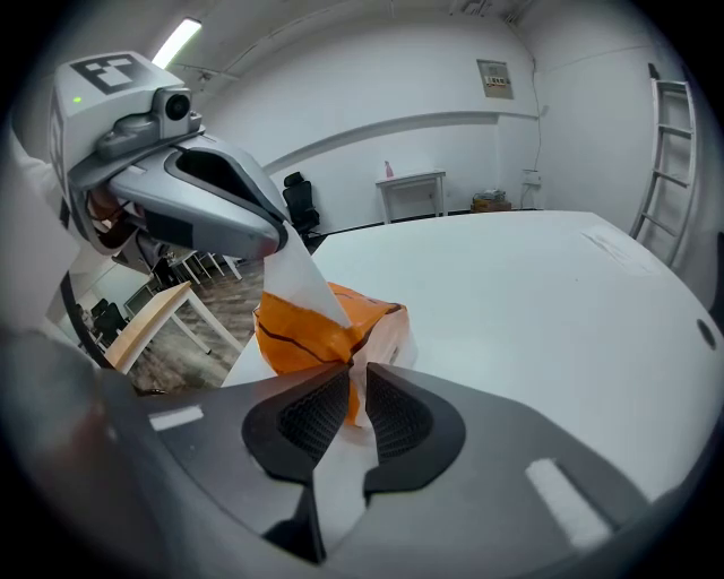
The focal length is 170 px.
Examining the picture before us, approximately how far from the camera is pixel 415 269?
0.25 metres

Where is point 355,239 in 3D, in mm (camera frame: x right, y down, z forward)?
(-20, -99, 386)

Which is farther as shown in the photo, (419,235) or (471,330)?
(419,235)

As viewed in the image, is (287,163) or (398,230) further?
(287,163)

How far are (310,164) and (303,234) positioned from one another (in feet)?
3.06

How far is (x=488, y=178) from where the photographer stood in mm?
1627

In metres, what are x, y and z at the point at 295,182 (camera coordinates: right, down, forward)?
(-0.922, -1.329, 1.998)

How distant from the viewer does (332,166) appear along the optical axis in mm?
1875

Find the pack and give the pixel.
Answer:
(339, 322)

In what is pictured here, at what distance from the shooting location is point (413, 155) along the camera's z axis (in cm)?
166.9

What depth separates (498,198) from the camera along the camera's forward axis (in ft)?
5.04

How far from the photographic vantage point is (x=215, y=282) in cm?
256.0

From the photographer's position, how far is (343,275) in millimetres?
283

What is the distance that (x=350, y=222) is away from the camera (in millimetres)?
2324

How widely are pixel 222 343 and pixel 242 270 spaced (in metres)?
1.70

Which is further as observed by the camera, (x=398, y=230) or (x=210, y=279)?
(x=210, y=279)

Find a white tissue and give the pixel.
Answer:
(300, 277)

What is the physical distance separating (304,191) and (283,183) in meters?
0.40

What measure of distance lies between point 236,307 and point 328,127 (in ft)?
7.64
